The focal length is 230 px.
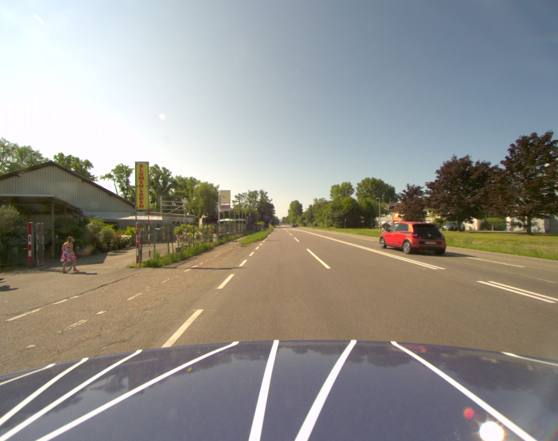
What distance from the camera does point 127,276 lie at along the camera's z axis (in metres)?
8.49

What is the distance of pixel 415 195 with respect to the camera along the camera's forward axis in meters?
48.5

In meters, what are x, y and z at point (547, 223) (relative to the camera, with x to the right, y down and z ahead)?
(34.29, 0.49, 29.70)

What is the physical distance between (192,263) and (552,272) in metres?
13.6

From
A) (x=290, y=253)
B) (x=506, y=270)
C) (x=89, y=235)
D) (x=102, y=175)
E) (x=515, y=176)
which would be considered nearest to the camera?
(x=506, y=270)

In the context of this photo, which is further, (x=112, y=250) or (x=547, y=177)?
(x=547, y=177)

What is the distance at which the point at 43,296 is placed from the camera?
242 inches

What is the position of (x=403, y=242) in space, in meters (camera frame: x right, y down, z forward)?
(5.89, 1.06, 10.92)

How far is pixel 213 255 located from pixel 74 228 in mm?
8742

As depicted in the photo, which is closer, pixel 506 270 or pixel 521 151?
pixel 506 270

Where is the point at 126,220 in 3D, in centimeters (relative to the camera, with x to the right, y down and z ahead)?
(-1521, -1, 2253)

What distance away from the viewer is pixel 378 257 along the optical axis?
1055 centimetres

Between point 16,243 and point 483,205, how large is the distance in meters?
43.8

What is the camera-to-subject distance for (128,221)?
22.6 meters

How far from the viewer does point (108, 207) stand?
25.5m

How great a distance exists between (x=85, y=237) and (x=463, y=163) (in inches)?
1561

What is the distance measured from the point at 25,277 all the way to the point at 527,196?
134 feet

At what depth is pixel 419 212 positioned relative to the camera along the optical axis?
42642mm

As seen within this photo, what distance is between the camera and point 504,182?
78.3 feet

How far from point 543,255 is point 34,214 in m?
35.1

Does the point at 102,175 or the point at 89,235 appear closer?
the point at 89,235

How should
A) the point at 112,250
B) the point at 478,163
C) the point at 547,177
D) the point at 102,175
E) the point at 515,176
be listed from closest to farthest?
the point at 112,250 → the point at 547,177 → the point at 515,176 → the point at 478,163 → the point at 102,175

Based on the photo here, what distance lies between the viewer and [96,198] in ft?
81.8
